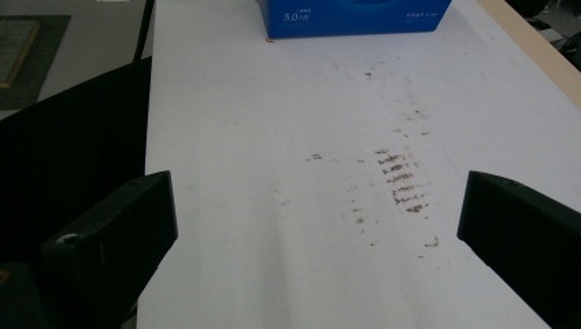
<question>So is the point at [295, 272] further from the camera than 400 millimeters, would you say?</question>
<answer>No</answer>
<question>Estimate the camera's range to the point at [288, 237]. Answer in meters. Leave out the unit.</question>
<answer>0.251</answer>
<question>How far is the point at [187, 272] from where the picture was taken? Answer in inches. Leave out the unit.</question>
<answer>9.1</answer>
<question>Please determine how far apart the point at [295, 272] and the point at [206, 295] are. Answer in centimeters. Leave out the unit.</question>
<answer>7.0</answer>
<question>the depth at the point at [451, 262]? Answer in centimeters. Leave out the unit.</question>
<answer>24.8</answer>
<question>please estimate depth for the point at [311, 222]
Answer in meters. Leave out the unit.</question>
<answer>0.259</answer>
